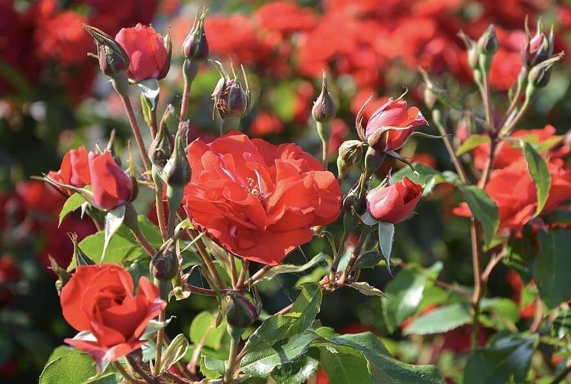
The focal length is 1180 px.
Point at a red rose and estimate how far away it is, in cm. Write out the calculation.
Pixel: (259, 196)
Edges: (191, 179), (337, 215)
Size in the image = sqrt((337 - 191)^2 + (215 - 179)^2) = 150 px
Actual size ≈ 6.8 cm
Distance = focal length * actual size / size in the image = 1180 * 6.8 / 150 = 53.5 cm
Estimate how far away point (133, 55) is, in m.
0.58
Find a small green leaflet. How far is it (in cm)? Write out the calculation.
Pixel: (538, 174)
Edges: (529, 143), (540, 212)
Size in the image = sqrt((540 - 529)^2 + (212 - 143)^2) = 70 px
Actual size ≈ 3.9 cm
Distance = focal length * actual size / size in the image = 1180 * 3.9 / 70 = 65.7 cm
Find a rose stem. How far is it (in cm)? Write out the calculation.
Pixel: (136, 131)
Edges: (117, 92), (149, 171)
Size in the image = sqrt((149 - 117)^2 + (171 - 92)^2) = 85 px
Actual size ≈ 4.2 cm
Distance = focal length * actual size / size in the image = 1180 * 4.2 / 85 = 58.3 cm
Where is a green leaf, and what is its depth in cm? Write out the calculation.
Pixel: (287, 321)
Edges: (241, 362), (321, 294)
Size in the image = sqrt((321 - 241)^2 + (362 - 294)^2) = 105 px
Actual size ≈ 4.8 cm
Distance = focal length * actual size / size in the image = 1180 * 4.8 / 105 = 53.9 cm
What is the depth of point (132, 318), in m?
0.48
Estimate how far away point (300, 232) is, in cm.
52.7
